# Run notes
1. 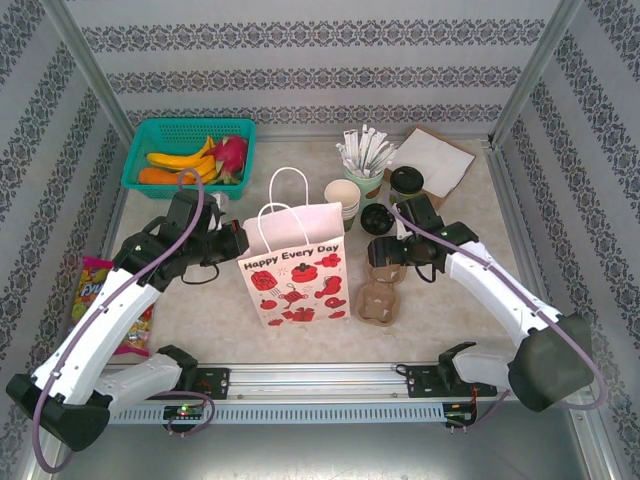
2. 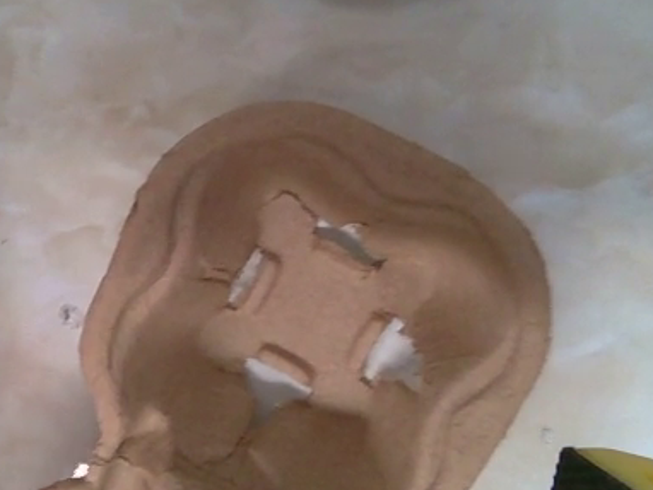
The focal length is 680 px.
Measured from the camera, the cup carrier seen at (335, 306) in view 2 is 8 in away.
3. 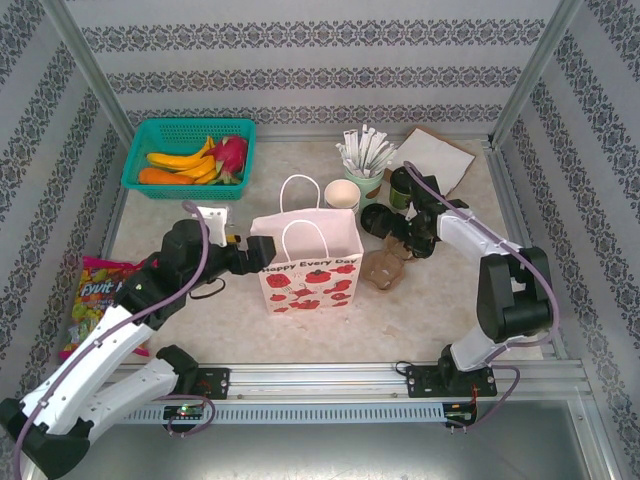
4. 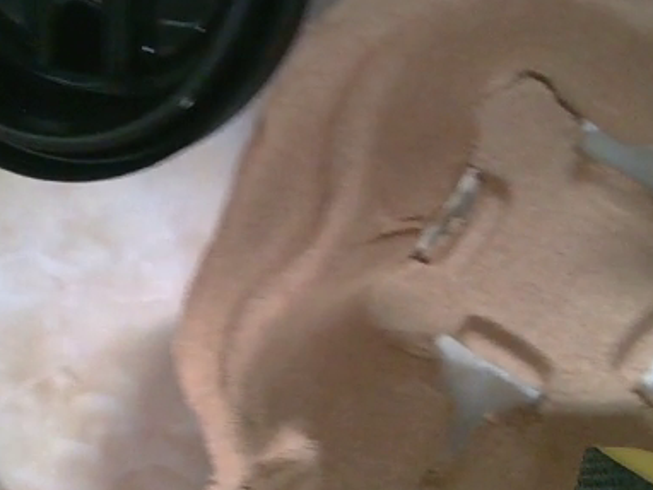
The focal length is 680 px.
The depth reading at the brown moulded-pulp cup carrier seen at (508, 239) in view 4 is 5 in.
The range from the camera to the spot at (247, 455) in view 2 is 7 in.
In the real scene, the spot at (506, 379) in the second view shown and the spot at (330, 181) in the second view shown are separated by 3 in, point to point.
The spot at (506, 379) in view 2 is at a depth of 7 in.
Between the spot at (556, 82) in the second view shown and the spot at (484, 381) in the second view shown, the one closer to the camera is the spot at (484, 381) in the second view shown.
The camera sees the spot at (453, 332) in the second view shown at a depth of 7 in.
